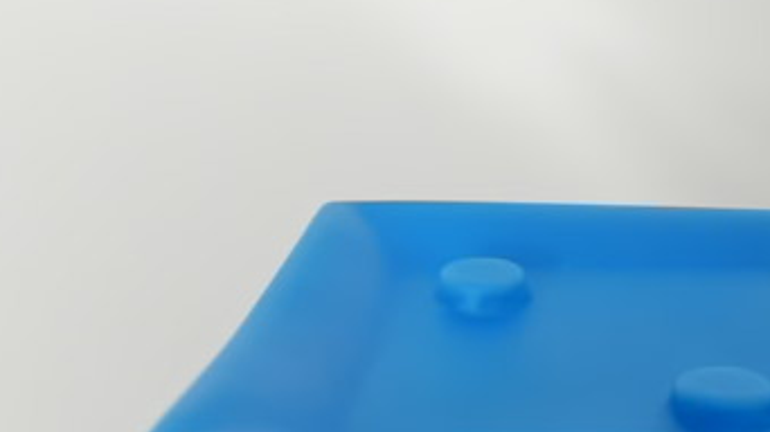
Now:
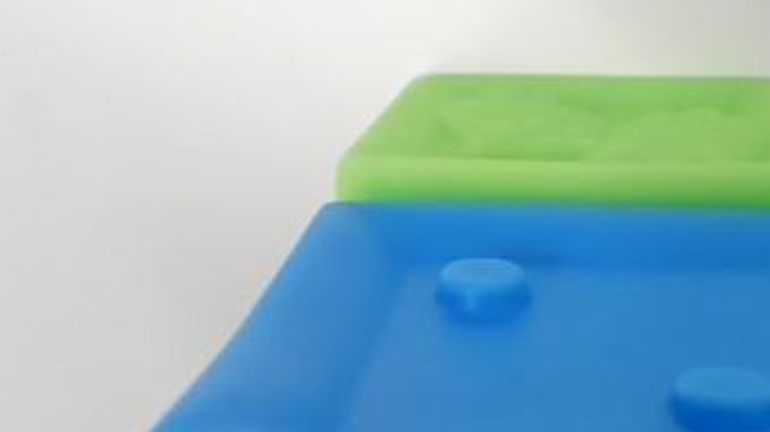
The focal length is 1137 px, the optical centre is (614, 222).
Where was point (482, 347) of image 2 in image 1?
moved
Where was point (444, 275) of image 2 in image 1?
moved
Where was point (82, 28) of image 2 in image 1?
out of view
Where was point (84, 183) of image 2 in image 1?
out of view
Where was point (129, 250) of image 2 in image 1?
out of view
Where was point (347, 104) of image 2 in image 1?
out of view
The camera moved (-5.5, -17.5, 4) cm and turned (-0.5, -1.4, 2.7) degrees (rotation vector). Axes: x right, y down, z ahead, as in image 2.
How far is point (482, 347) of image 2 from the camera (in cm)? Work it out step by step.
Match in image 1: it moved, so can't triangulate
Depth by eye ~ 8.4 cm
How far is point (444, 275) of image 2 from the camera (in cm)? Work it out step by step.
Match in image 1: it moved, so can't triangulate
Depth by eye ~ 9.2 cm
